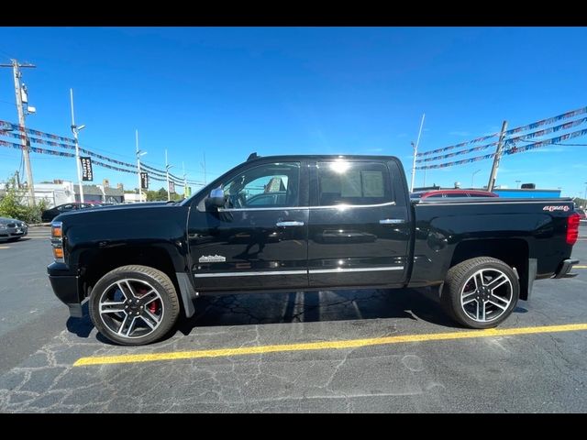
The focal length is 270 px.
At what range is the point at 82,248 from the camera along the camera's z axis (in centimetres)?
271

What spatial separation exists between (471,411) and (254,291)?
2073mm

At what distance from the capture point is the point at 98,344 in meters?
2.88

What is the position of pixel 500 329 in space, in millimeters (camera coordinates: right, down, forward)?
(2374, 1258, 3066)

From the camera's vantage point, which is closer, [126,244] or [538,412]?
[538,412]

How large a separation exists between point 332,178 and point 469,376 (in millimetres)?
2196

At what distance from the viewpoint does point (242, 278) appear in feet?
9.36

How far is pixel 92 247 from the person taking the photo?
8.86ft

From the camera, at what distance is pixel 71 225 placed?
2.71m

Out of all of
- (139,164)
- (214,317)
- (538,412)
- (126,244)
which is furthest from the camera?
(139,164)

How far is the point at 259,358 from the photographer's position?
8.40ft

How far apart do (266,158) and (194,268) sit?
55.6 inches

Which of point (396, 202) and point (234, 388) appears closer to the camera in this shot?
point (234, 388)

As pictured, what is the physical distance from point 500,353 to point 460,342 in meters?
0.33

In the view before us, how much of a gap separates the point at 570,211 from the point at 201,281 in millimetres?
4184

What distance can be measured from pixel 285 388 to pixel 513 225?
2.89 metres

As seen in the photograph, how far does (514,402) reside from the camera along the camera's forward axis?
1.97m

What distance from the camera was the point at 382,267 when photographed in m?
2.96

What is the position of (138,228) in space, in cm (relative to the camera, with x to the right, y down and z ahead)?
(-158, 9, 271)

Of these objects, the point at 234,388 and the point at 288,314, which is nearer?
the point at 234,388

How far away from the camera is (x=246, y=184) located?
3.06 metres

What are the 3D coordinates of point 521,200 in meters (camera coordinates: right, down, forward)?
(2.63, -0.23, 3.08)

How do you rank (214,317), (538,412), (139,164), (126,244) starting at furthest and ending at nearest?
(139,164), (214,317), (126,244), (538,412)
